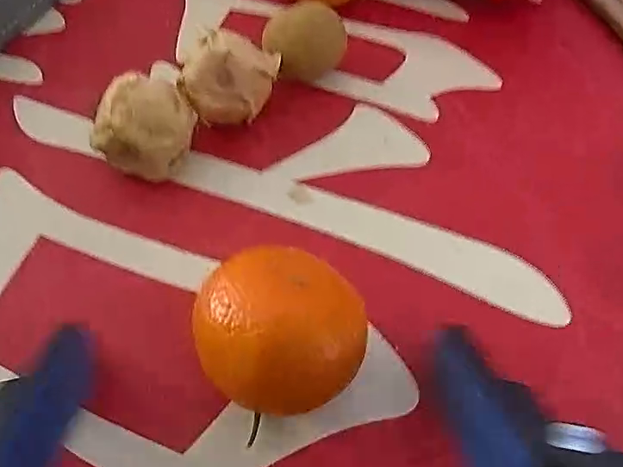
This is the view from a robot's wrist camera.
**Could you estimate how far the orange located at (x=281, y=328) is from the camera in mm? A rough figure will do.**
95

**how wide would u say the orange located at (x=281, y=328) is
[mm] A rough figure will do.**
35

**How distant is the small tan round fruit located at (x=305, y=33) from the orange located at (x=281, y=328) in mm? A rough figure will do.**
100

